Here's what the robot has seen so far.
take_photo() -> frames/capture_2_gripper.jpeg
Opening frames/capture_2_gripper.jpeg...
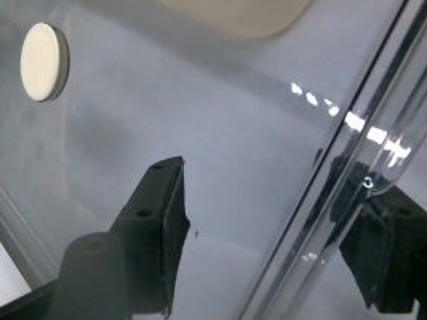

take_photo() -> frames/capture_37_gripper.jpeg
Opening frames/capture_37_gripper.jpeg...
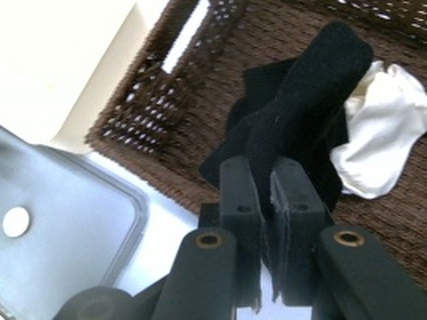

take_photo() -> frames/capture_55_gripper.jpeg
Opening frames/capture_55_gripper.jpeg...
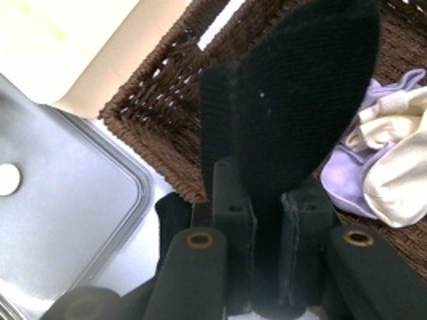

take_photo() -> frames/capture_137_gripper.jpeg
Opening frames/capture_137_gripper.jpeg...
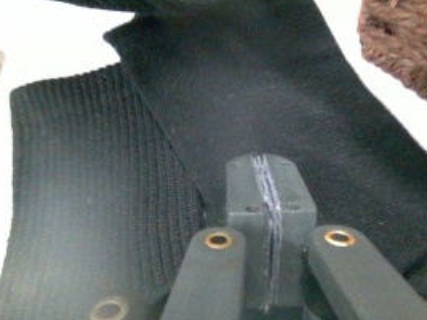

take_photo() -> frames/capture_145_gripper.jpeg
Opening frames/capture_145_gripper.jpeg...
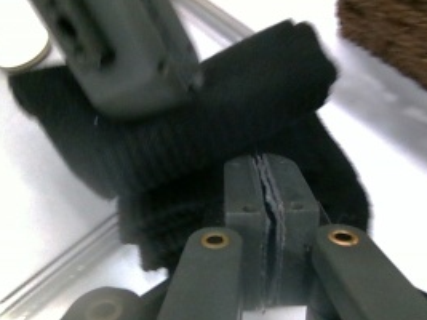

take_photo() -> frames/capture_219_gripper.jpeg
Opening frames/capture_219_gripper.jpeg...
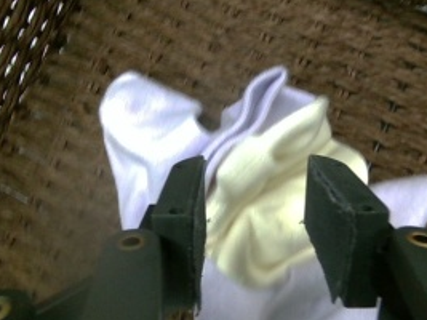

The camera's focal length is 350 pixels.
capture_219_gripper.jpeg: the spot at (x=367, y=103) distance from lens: 17.6 centimetres
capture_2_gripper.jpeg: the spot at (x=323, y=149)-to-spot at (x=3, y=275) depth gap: 4.9 centimetres
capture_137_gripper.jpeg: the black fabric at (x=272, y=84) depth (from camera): 12.5 centimetres
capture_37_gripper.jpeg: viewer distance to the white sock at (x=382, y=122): 29.6 centimetres
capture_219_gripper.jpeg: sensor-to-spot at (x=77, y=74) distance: 20.3 centimetres
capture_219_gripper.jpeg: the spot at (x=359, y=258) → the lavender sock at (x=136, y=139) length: 11.0 centimetres
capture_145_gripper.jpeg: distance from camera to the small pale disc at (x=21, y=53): 21.2 centimetres
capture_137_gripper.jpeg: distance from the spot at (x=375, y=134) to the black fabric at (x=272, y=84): 4.0 centimetres
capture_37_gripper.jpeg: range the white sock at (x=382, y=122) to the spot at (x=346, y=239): 25.9 centimetres
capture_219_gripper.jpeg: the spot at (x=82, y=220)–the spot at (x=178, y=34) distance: 11.6 centimetres
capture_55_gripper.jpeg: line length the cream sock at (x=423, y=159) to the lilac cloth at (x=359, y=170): 5.3 centimetres
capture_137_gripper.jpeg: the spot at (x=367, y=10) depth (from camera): 12.2 centimetres
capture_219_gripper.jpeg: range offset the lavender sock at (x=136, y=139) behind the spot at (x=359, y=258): 8.5 centimetres
